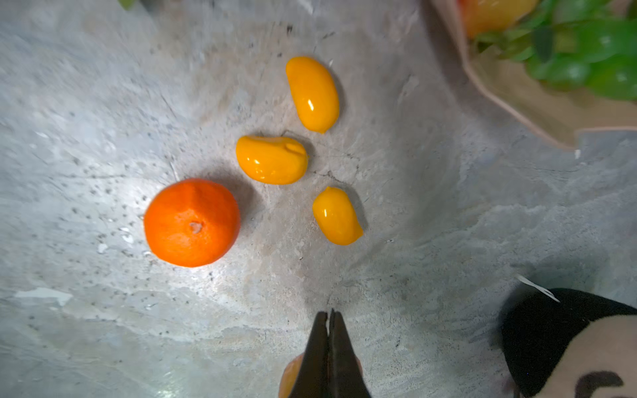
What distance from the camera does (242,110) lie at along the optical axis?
0.128 m

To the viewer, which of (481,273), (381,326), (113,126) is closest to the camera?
(113,126)

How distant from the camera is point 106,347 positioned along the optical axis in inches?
5.12

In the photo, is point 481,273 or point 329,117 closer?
point 329,117

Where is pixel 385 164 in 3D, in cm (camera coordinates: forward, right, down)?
(16.0, 4.4, -2.2)

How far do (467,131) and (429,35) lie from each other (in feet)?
0.238

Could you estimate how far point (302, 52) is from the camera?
13.1 centimetres

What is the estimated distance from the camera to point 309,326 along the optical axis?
0.546 feet

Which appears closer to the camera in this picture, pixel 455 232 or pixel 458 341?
pixel 455 232

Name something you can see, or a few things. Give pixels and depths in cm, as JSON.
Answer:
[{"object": "tangerine", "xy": [191, 222], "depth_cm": 10.4}]

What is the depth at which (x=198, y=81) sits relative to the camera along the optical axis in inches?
4.70

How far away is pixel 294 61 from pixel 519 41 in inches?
5.62

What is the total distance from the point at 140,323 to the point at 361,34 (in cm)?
21.1

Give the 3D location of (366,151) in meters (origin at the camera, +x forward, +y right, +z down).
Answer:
(0.154, 0.029, -0.030)

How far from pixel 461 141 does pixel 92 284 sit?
0.255 metres

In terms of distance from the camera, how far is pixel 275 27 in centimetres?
12.5

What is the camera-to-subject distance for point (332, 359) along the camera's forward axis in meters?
0.068

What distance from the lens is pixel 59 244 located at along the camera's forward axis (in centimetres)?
11.5
